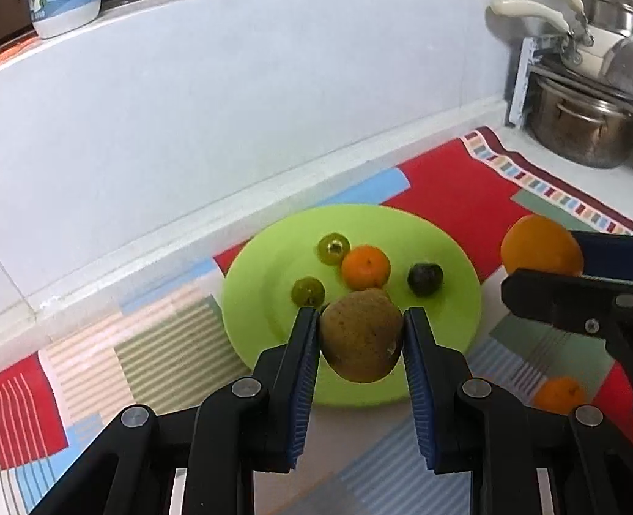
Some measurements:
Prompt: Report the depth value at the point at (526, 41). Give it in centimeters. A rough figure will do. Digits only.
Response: 44

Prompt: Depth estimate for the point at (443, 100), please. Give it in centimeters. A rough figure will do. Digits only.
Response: 46

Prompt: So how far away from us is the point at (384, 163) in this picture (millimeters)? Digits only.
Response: 431

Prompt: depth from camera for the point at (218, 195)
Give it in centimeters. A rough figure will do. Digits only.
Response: 34

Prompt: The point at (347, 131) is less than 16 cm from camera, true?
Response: No

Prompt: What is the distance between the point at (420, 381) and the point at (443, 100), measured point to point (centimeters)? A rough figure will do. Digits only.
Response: 47

